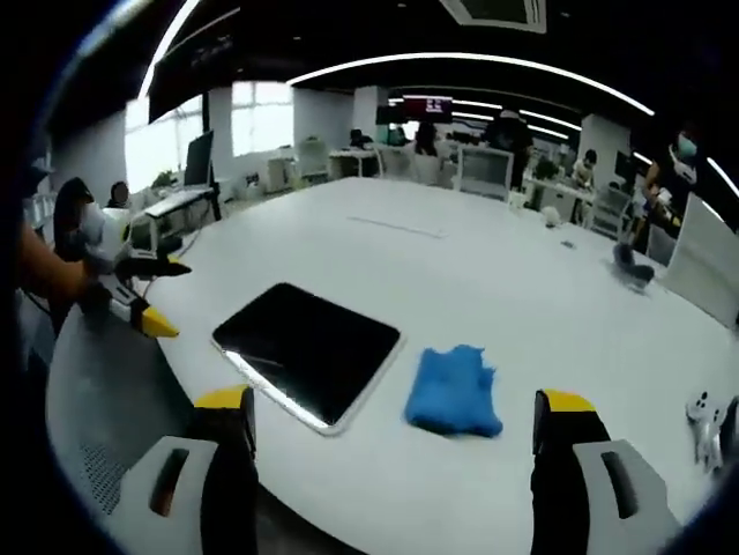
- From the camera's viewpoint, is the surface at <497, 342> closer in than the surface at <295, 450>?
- No
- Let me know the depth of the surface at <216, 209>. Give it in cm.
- ~90.5 centimetres
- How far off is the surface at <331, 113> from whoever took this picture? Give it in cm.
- ~545.5 centimetres
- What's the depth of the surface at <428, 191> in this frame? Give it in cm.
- ~105.5 centimetres
